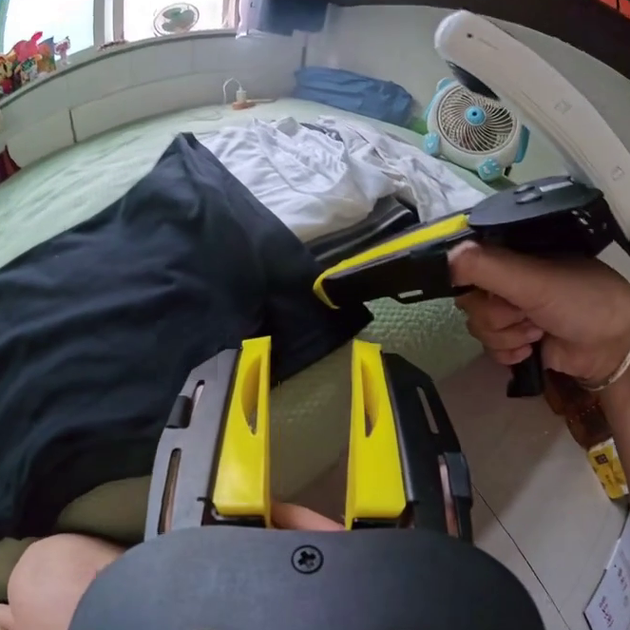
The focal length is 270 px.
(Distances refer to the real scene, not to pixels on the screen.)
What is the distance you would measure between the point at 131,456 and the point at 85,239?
36.0 centimetres

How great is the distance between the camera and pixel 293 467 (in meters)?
0.24

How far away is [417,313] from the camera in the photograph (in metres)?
0.29

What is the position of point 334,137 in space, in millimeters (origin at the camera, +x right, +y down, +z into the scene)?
(37, -336, 449)

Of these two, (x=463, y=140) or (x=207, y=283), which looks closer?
(x=207, y=283)

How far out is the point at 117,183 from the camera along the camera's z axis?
0.46 metres

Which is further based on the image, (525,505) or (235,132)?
(525,505)

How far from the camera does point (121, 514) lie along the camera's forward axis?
0.16 metres

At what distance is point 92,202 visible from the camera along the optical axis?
41.0 centimetres

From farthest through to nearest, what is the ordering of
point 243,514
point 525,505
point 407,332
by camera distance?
point 525,505 > point 407,332 > point 243,514

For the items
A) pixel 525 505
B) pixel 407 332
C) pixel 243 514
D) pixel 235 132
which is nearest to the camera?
pixel 243 514

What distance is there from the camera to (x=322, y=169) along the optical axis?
13.31 inches

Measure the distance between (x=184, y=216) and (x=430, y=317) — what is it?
31.5 centimetres

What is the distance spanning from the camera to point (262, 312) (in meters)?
0.25

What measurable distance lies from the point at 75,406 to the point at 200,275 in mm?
178

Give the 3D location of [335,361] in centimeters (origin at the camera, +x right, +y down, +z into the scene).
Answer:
(2.0, 4.4, 25.1)

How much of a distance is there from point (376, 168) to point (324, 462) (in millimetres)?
389

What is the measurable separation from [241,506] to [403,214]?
13.40 inches

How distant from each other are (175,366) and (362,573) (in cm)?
21.9

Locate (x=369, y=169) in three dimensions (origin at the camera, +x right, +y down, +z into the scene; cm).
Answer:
(7.1, -19.5, 32.8)

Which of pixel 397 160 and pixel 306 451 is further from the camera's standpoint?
pixel 397 160

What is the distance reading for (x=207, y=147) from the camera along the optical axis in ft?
1.29

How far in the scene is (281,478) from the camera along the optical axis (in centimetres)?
23.8
